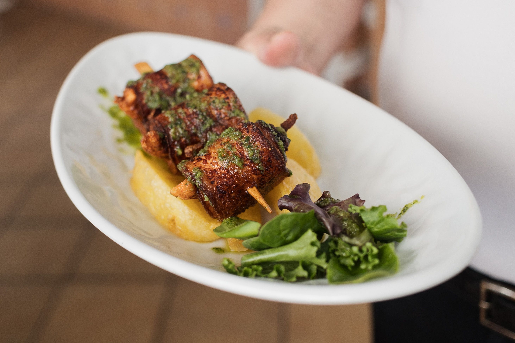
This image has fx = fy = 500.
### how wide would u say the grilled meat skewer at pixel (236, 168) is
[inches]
1.8

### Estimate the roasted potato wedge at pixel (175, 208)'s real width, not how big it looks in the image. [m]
0.035

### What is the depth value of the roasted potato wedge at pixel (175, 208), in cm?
34.0

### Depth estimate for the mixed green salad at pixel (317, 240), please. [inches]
10.8

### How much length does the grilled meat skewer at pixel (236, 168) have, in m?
0.086

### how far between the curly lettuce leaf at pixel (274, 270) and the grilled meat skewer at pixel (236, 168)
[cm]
7.1

